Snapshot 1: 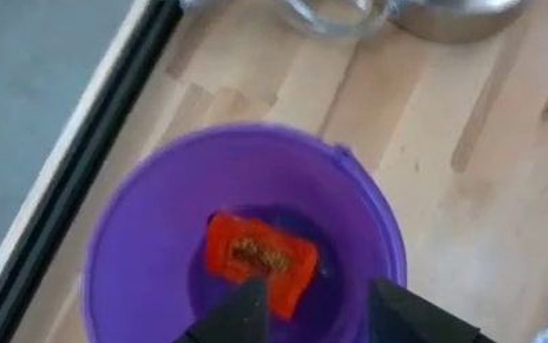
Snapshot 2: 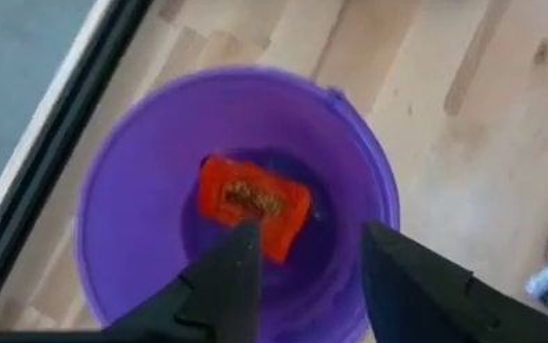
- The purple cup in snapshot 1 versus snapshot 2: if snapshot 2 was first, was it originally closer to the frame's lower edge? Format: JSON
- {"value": "no"}
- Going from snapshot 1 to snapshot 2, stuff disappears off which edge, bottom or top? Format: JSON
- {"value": "top"}
